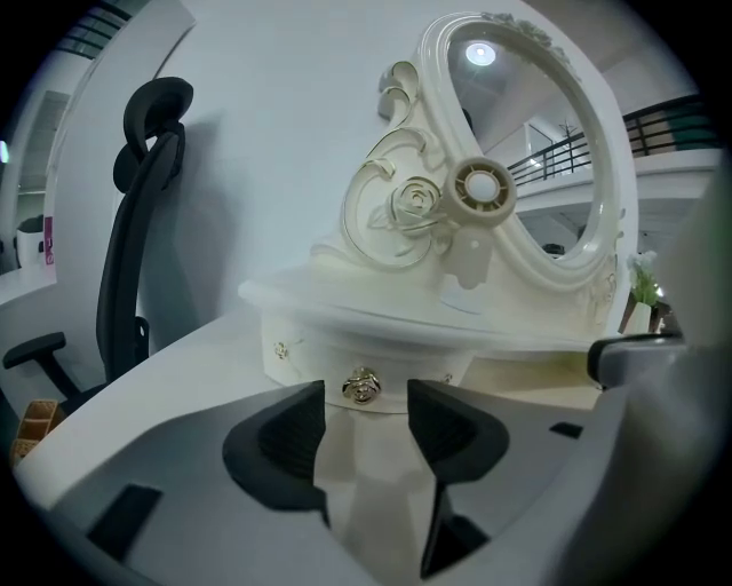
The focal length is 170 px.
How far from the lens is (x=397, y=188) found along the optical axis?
7.26 inches

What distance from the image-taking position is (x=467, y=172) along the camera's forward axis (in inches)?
5.31

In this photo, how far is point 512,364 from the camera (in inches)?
8.74

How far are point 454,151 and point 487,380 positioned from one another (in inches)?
11.88

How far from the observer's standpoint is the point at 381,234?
207mm

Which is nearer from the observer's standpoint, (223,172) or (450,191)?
(450,191)

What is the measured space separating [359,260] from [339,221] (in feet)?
0.189

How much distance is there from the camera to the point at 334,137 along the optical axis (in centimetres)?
20.5

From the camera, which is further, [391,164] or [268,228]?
[268,228]

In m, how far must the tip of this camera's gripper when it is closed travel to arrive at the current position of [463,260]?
0.130

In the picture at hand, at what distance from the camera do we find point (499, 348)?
0.101 metres

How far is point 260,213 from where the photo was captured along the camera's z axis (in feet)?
0.795

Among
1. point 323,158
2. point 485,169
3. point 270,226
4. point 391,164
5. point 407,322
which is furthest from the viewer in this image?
point 270,226

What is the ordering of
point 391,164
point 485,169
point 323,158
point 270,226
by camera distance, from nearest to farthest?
point 485,169 < point 391,164 < point 323,158 < point 270,226

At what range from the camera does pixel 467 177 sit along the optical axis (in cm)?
13.6

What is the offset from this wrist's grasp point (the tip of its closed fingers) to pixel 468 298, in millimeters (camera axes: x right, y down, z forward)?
(90, -50, 39)

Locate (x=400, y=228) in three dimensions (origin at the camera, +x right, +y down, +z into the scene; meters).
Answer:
(0.043, -0.080, 0.198)

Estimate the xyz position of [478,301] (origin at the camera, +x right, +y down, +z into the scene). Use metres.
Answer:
(0.108, 0.007, 0.147)

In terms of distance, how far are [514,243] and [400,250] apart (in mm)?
164

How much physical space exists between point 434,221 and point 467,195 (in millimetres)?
50

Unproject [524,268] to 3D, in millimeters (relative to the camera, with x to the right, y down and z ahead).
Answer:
(238, -39, 203)

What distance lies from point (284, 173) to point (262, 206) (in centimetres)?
6.4

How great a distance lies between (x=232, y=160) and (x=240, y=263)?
0.192m

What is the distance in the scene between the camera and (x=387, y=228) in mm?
203

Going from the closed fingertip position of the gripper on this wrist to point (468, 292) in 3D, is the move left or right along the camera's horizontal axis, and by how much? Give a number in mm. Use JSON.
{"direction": "right", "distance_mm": 90}
